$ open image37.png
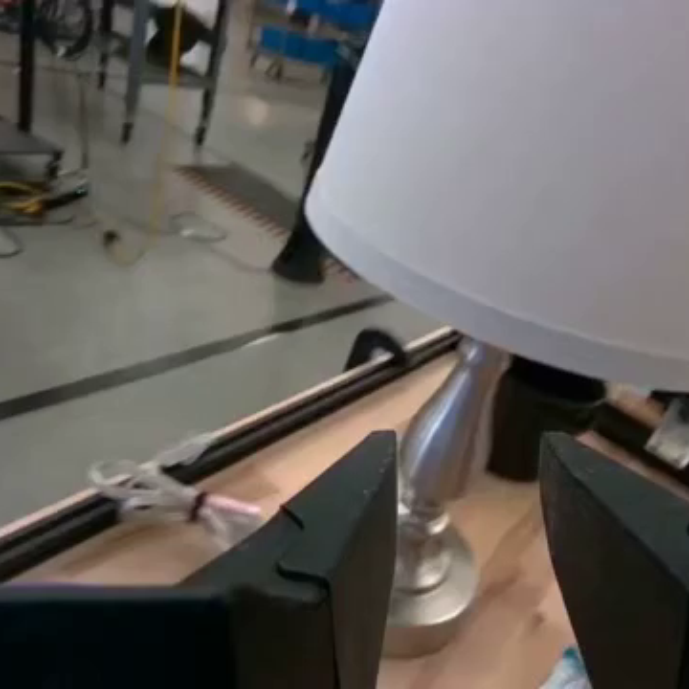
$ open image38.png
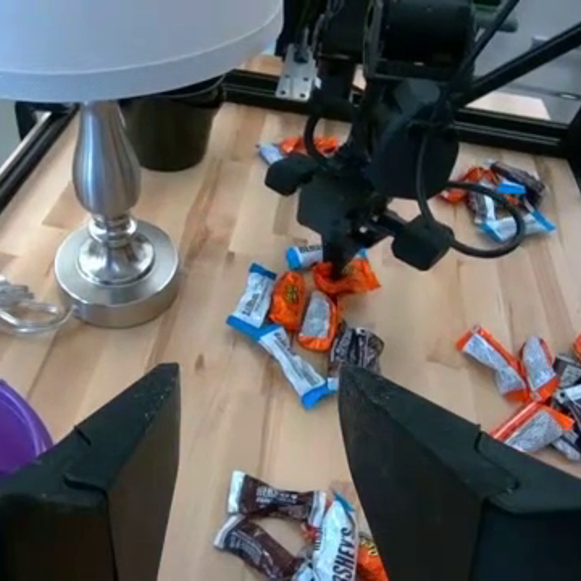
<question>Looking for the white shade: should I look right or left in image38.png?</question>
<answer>left</answer>
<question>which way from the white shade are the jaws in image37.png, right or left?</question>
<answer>left</answer>
